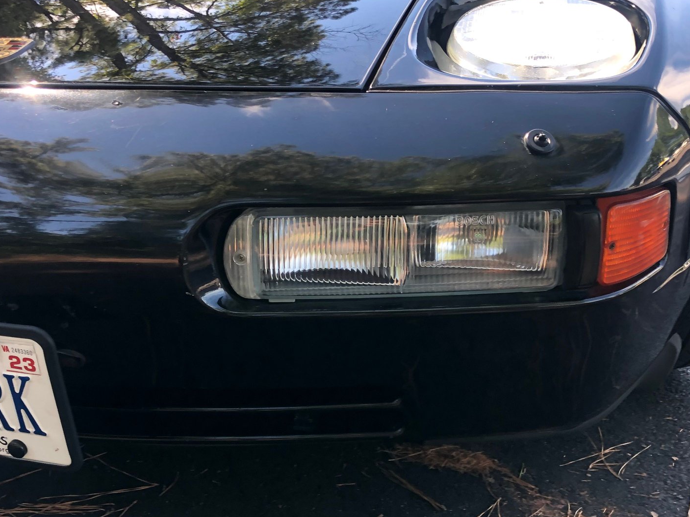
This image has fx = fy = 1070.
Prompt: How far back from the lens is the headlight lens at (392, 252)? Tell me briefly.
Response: Along the camera's viewing axis, the headlight lens at (392, 252) is 1.44 m out.

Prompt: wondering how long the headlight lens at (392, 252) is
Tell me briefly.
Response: The longest side of the headlight lens at (392, 252) is approximately 0.45 m.

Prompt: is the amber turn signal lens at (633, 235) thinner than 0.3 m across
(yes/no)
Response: Yes.

